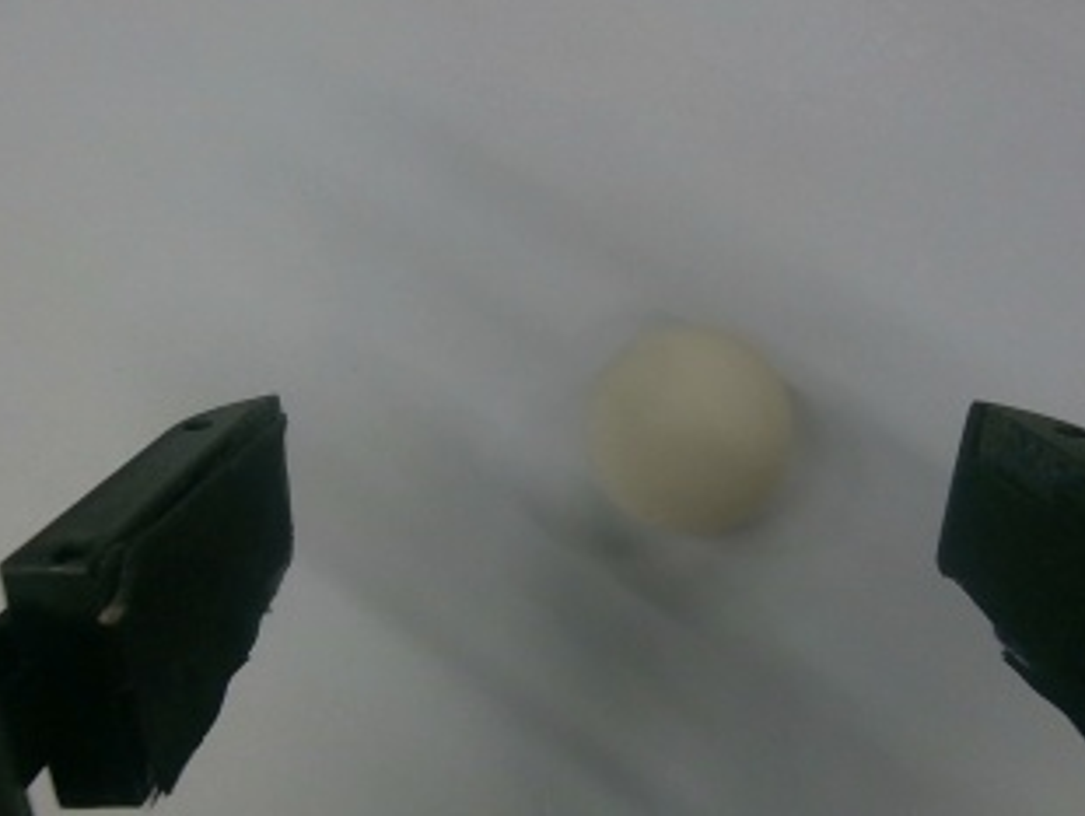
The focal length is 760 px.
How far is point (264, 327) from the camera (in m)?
0.177
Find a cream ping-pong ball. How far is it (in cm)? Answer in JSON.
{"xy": [691, 404], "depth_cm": 17.0}
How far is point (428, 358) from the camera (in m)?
0.174
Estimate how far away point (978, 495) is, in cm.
8.3
